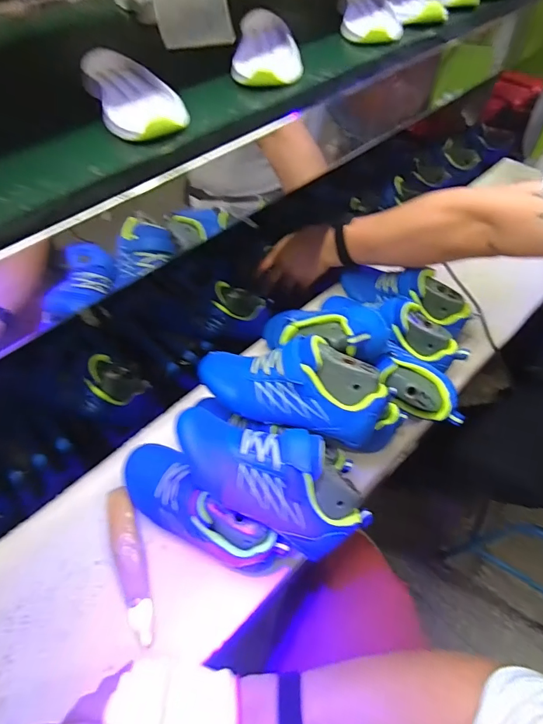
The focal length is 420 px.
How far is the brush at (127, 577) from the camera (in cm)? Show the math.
Edges: (115, 489), (148, 648)
Actual size across the view: about 18.0 cm
Size in the image = sqrt((148 - 115)^2 + (648 - 489)^2) = 162 px
Depth = focal length * actual size / size in the image = 420 * 18.0 / 162 = 46.7 cm
